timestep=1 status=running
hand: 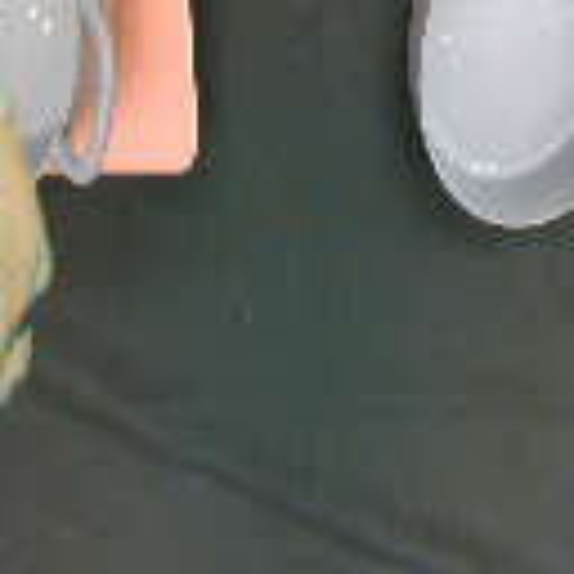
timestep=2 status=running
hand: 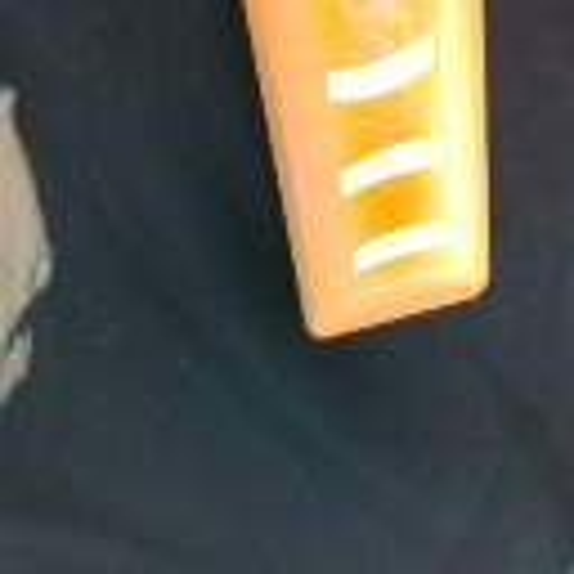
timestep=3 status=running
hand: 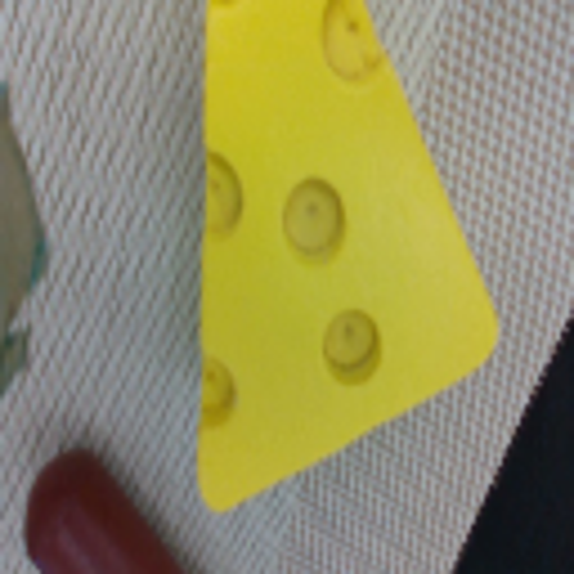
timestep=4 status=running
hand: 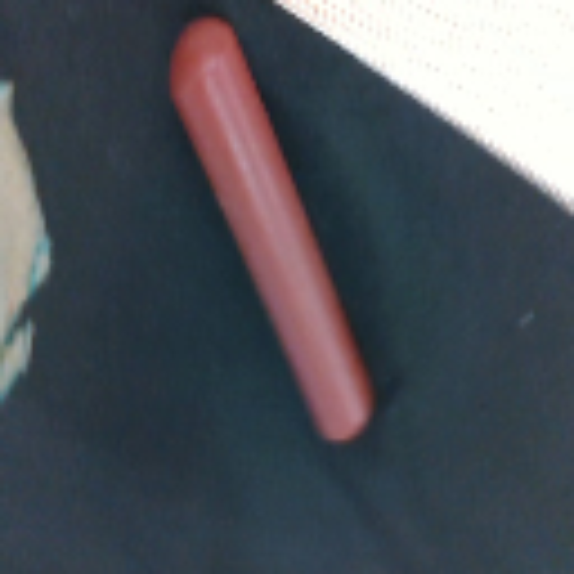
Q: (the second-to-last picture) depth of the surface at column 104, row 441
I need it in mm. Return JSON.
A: {"value_mm": 121}
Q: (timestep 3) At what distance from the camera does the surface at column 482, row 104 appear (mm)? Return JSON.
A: {"value_mm": 105}
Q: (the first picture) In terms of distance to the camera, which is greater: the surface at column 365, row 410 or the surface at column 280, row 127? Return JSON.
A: {"value": "surface at column 365, row 410"}
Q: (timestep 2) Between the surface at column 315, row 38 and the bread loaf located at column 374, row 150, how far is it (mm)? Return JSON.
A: {"value_mm": 20}
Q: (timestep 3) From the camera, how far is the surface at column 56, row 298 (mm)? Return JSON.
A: {"value_mm": 113}
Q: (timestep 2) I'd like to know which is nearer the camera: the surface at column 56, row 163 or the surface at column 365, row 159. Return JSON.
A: {"value": "surface at column 365, row 159"}
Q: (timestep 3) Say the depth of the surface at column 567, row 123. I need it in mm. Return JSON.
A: {"value_mm": 105}
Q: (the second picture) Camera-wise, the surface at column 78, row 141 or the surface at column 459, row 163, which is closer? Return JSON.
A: {"value": "surface at column 459, row 163"}
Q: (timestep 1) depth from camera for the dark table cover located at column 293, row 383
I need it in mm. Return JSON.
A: {"value_mm": 342}
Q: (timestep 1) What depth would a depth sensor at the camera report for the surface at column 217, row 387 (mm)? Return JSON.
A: {"value_mm": 339}
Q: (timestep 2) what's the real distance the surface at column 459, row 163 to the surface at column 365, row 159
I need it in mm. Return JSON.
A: {"value_mm": 20}
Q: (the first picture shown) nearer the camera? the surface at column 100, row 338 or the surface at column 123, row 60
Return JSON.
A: {"value": "surface at column 123, row 60"}
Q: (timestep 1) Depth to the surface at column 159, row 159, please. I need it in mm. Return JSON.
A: {"value_mm": 273}
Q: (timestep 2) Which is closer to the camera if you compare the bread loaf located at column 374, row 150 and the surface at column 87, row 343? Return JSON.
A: {"value": "bread loaf located at column 374, row 150"}
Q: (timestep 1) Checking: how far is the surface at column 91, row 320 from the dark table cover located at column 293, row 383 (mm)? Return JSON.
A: {"value_mm": 124}
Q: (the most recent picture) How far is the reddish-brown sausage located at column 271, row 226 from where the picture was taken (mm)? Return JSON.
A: {"value_mm": 144}
